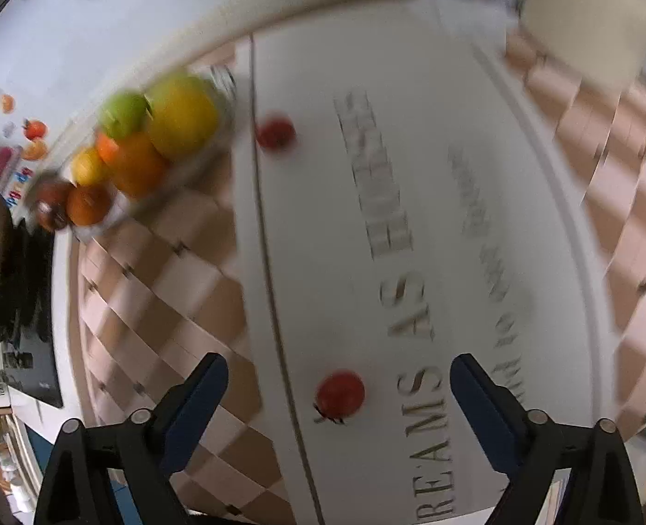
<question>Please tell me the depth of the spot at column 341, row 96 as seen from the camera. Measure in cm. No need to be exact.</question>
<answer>21</answer>
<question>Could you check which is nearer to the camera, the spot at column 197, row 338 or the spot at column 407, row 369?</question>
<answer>spot at column 407, row 369</answer>
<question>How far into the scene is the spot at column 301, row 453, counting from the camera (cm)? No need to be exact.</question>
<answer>17</answer>
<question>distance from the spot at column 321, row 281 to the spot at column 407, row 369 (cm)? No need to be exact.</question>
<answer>8</answer>
